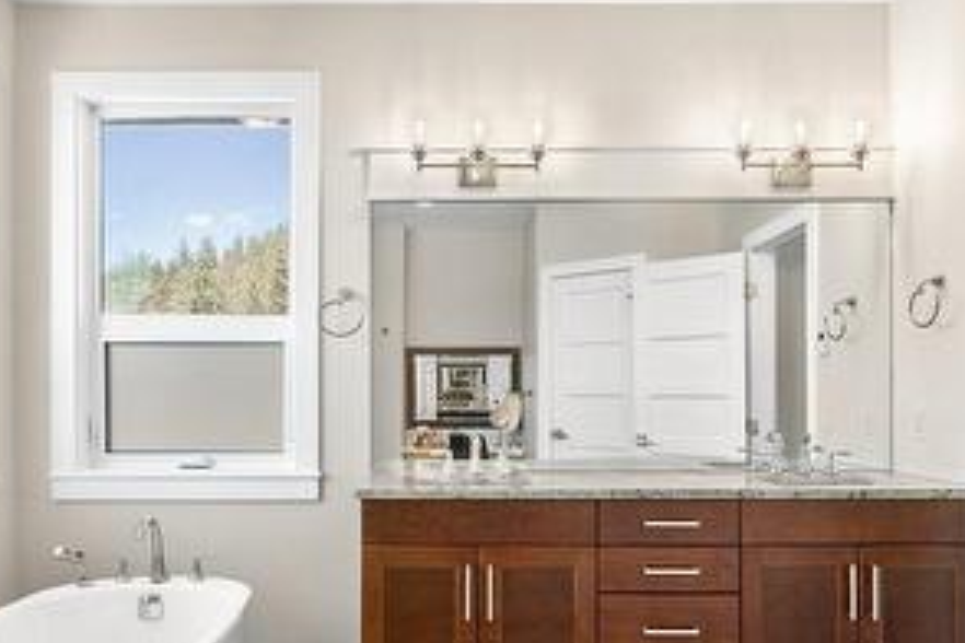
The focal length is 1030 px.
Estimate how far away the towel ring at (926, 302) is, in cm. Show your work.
Edges: (926, 277), (926, 330)
True size ≈ 17.5 cm
Apparent size = 330 - 277 = 53 px
Depth = focal length · true size / apparent size = 1030 · 17.5 / 53 = 340.1 cm
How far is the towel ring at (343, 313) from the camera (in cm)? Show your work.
Edges: (343, 286), (343, 340)
True size ≈ 19.7 cm
Apparent size = 340 - 286 = 54 px
Depth = focal length · true size / apparent size = 1030 · 19.7 / 54 = 375.8 cm
